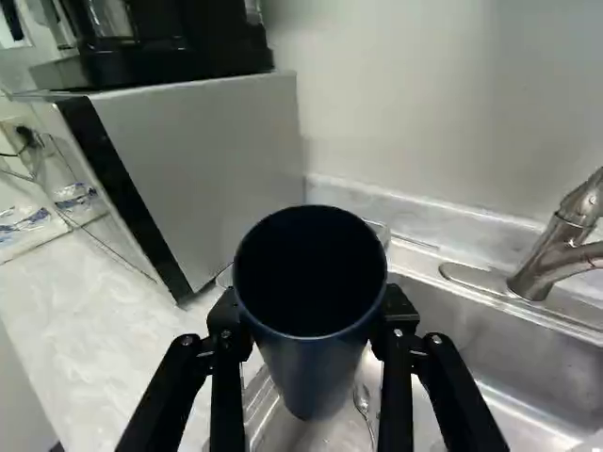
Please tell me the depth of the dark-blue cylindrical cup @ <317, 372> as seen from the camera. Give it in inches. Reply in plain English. The distance from the camera to the dark-blue cylindrical cup @ <317, 372> is 4.5 in.
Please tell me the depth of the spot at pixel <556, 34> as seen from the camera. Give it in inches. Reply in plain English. The distance from the camera to the spot at pixel <556, 34> is 11.1 in.
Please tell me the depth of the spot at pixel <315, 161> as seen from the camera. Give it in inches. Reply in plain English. The distance from the camera to the spot at pixel <315, 161> is 23.2 in.
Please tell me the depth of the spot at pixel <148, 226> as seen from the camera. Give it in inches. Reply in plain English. The distance from the camera to the spot at pixel <148, 226> is 11.2 in.
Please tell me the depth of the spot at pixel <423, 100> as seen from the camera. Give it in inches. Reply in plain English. The distance from the camera to the spot at pixel <423, 100> is 15.9 in.
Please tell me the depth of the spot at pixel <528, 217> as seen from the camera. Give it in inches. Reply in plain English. The distance from the camera to the spot at pixel <528, 217> is 16.2 in.
